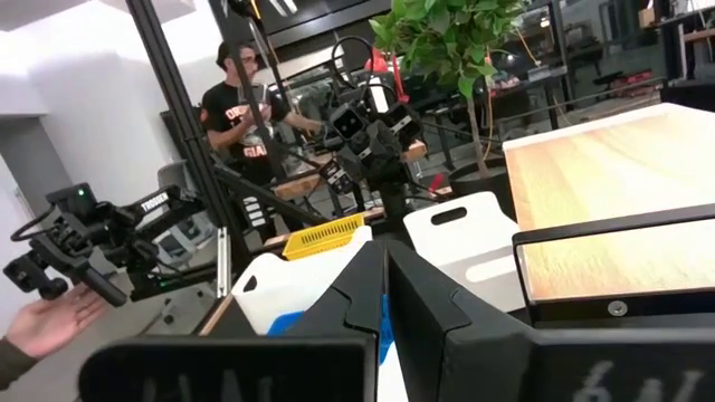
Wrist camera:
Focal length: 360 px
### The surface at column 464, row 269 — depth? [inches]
15.6 inches

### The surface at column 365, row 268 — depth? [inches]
3.3 inches

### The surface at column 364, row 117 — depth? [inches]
23.2 inches

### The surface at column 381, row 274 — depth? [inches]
3.3 inches

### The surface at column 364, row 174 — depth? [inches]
23.6 inches

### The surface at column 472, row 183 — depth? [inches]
23.3 inches

